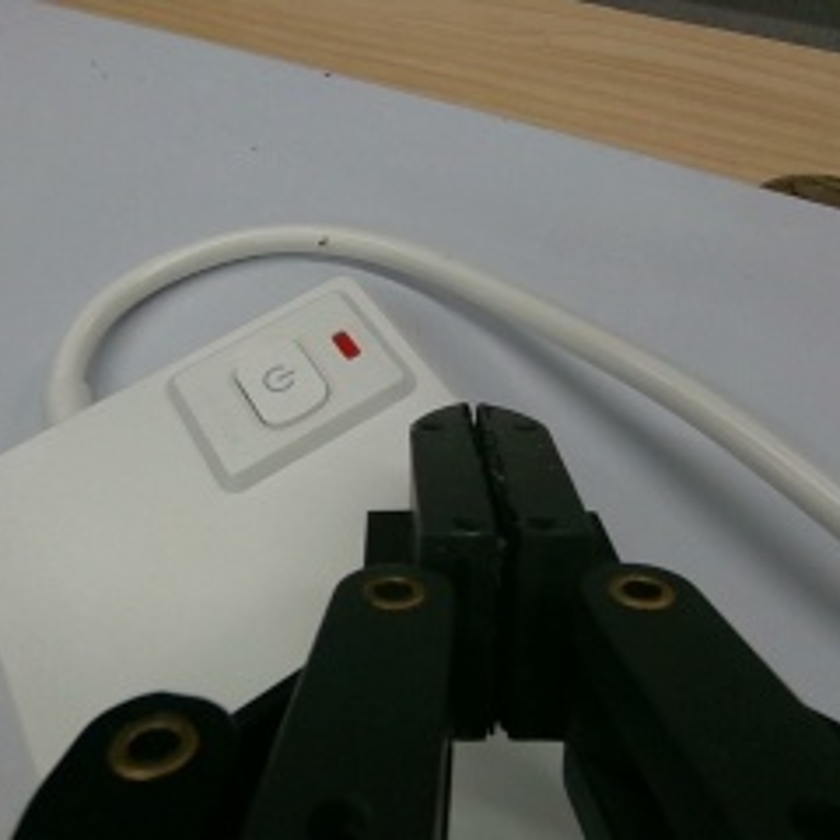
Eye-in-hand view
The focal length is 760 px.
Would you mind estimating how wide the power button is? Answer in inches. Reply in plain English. Best guess: 0.5 in.
